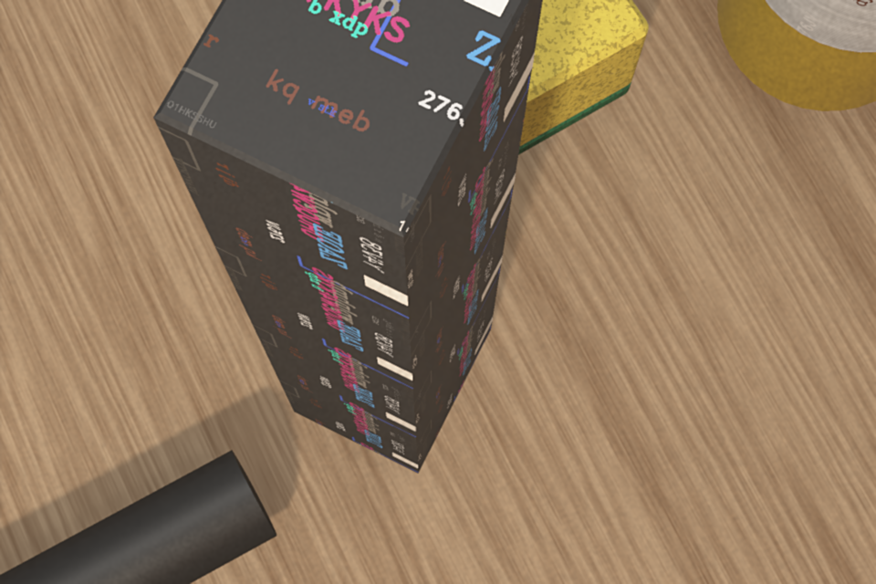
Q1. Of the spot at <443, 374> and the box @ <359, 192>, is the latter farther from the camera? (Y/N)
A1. N

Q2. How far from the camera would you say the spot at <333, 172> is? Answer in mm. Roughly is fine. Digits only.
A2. 195

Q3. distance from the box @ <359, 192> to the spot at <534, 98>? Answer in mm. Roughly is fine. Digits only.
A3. 194

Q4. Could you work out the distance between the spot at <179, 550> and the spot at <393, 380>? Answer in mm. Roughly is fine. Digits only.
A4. 105

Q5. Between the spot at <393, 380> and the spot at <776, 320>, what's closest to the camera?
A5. spot at <393, 380>

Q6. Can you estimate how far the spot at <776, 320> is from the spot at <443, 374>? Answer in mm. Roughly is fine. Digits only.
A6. 117

